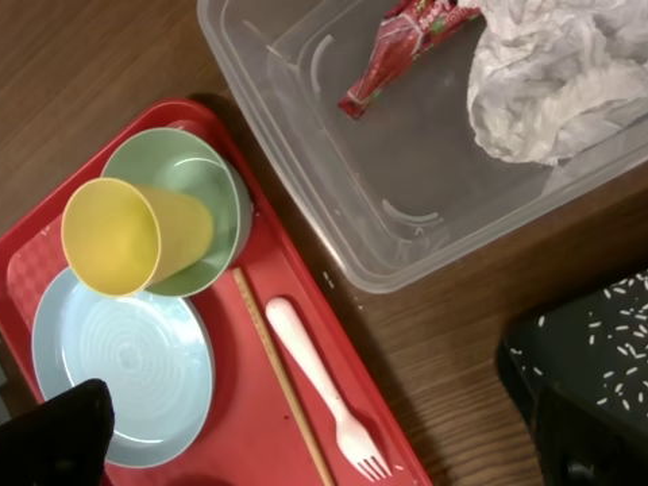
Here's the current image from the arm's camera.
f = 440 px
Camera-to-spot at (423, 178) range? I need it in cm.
29.9 cm

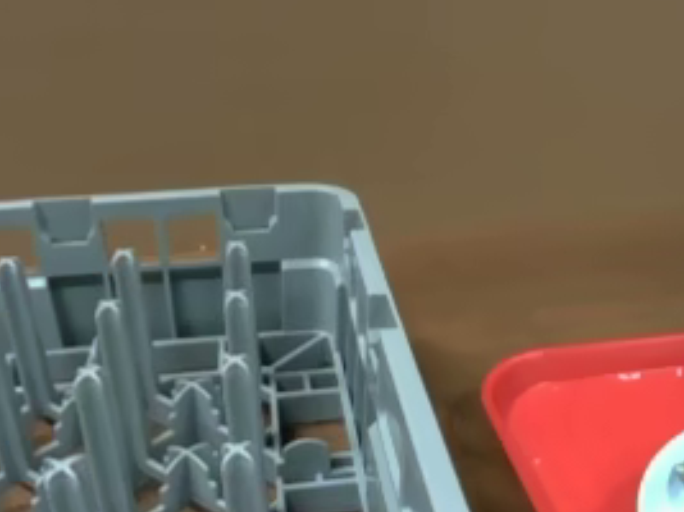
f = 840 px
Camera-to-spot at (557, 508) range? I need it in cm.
35.3 cm

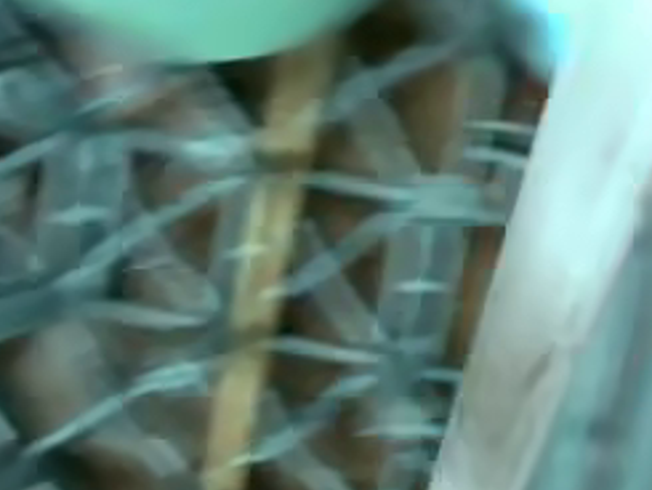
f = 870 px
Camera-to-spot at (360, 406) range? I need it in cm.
27.5 cm

